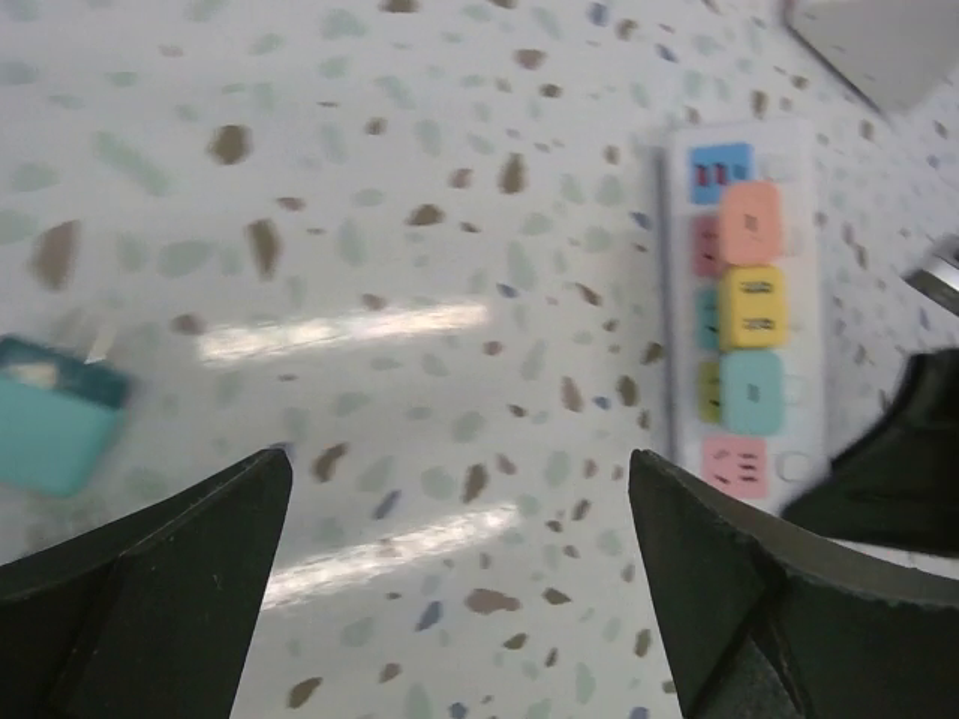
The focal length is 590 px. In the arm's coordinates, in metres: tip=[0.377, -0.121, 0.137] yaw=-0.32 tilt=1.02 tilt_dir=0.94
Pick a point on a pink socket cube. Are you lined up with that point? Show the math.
Pink socket cube: pixel (734, 460)
Going straight down, the gripper lands at: (339, 445)
Gap right in the image ~ 0.208 m
Gap up in the image ~ -0.009 m
Image right, in the arm's axes = (cos(yaw), sin(yaw)) = (cos(-0.32), sin(-0.32)) = (0.949, -0.315)
Image up, in the arm's axes = (-sin(yaw), cos(yaw)) = (0.315, 0.949)
Move = gap right * image right + gap up * image up = 0.208 * (0.949, -0.315) + (-0.009) * (0.315, 0.949) = (0.195, -0.074) m
New position = tip + move = (0.377, -0.121) + (0.195, -0.074) = (0.572, -0.195) m
Distance to move = sqrt(0.195**2 + (-0.074)**2) = 0.209 m
Lined up (within 0.02 m)? 0.209 >= 0.02, so no
